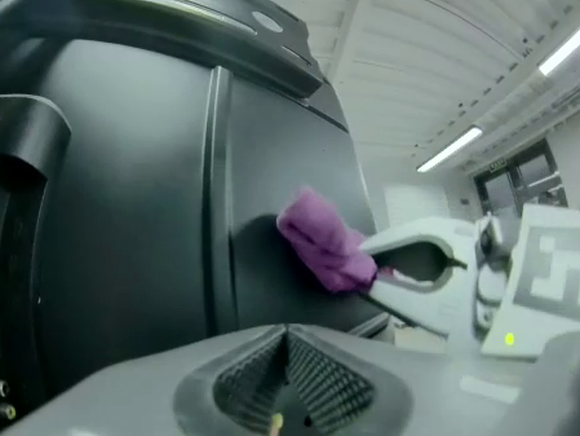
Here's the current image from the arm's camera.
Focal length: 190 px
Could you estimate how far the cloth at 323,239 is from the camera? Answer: 0.147 m
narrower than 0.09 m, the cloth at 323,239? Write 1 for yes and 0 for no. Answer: 1
